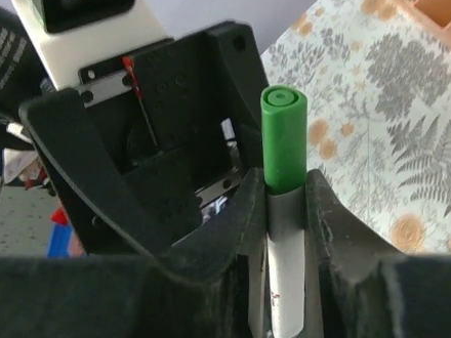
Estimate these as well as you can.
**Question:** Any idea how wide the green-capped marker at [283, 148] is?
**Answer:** about 1.2 centimeters

